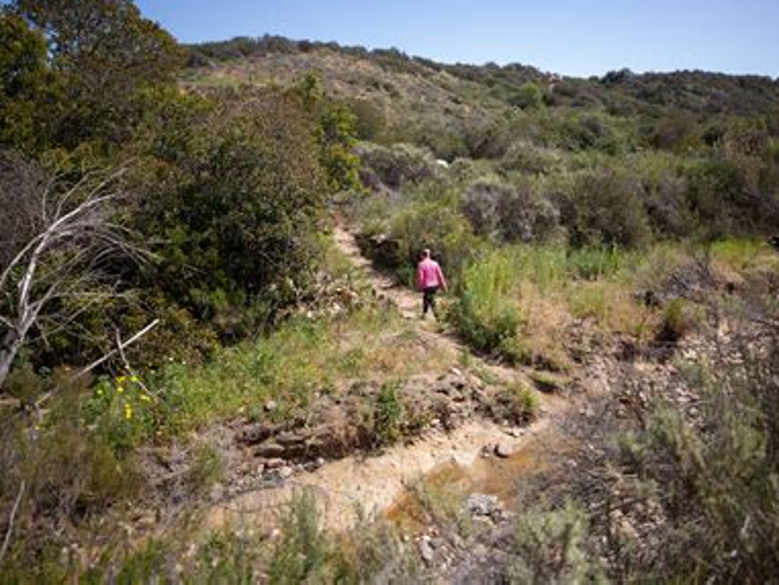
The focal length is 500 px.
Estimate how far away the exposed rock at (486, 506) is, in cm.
547.1
